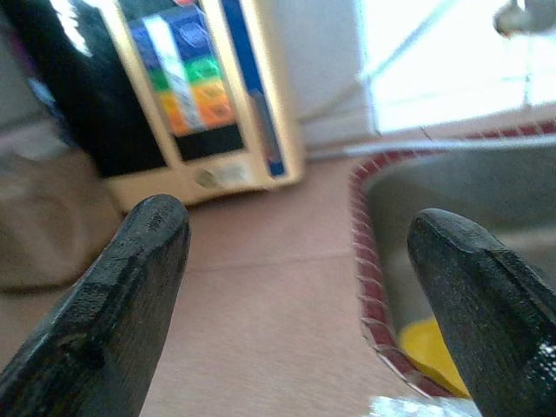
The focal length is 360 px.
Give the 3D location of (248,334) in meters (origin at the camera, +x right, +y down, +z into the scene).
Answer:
(-0.022, 0.086, 0.241)

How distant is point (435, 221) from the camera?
0.301 ft

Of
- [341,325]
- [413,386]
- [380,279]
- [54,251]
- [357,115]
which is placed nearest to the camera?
[413,386]

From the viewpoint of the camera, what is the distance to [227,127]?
35.2 cm

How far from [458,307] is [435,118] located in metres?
0.48

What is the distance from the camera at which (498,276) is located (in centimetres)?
6.7

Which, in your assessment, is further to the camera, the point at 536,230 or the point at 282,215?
the point at 536,230

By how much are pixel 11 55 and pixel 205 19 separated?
19.5 centimetres

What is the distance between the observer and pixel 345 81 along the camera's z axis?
48.0cm

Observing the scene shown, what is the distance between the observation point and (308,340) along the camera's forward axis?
22.6 cm

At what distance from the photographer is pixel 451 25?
17.14 inches

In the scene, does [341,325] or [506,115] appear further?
[506,115]

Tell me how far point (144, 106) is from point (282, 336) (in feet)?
0.85

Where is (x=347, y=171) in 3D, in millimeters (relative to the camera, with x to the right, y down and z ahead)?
(80, -46, 427)

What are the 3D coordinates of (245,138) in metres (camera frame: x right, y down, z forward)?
(-0.037, -0.072, 0.357)

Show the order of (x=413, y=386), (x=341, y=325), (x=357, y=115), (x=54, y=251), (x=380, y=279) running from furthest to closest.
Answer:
(x=357, y=115)
(x=54, y=251)
(x=380, y=279)
(x=341, y=325)
(x=413, y=386)

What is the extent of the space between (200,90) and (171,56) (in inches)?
1.51

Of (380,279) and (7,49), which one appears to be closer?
(380,279)

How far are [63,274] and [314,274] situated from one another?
0.24 meters

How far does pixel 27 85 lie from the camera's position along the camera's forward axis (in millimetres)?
346

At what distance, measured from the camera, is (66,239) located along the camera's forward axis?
33.1cm

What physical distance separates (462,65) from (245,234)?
14.26 inches

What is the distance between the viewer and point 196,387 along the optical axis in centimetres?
21.5
